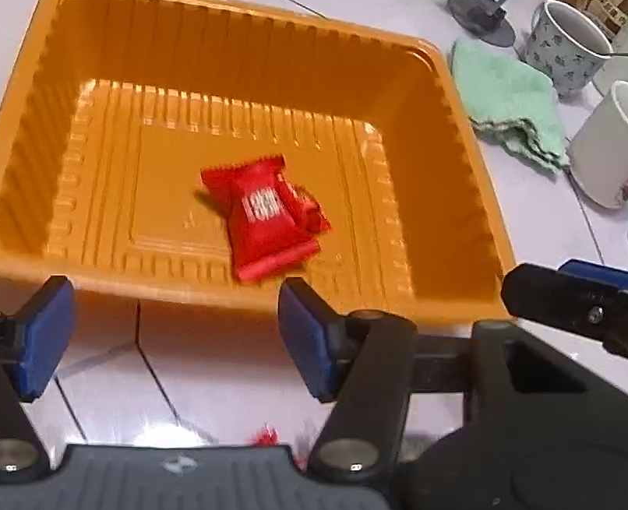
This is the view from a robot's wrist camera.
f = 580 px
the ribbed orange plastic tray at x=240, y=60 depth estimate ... 14.5 inches
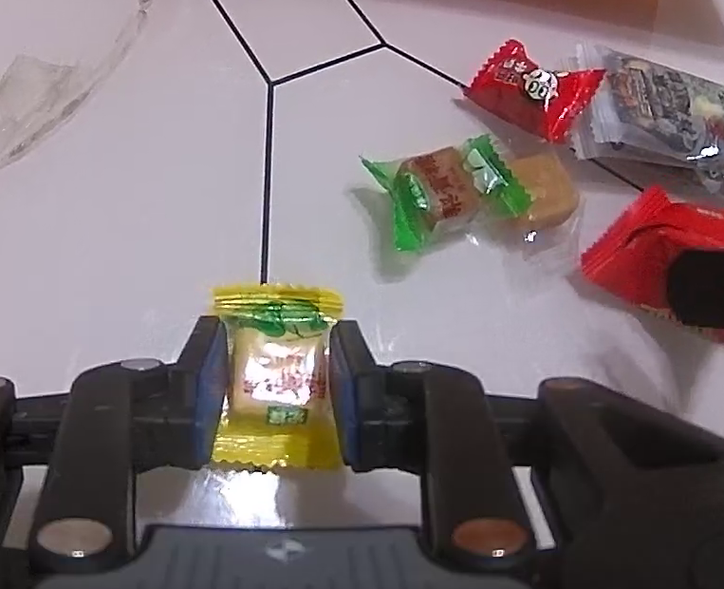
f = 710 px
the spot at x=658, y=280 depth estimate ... 7.4 inches
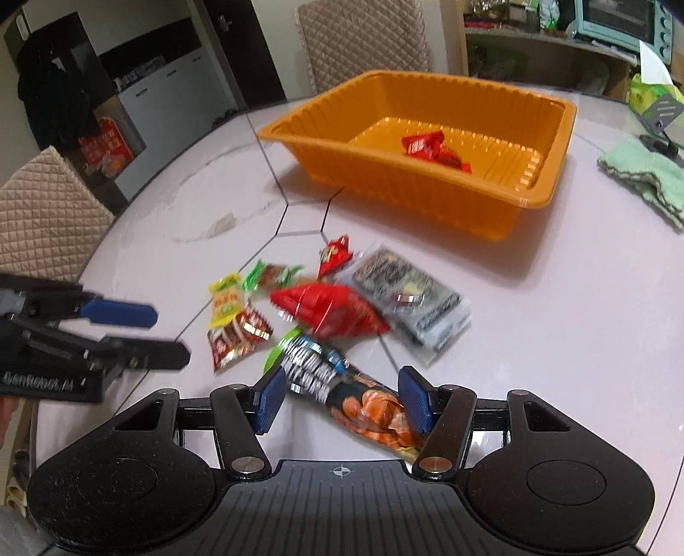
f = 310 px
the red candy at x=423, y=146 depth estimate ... 10.4 inches
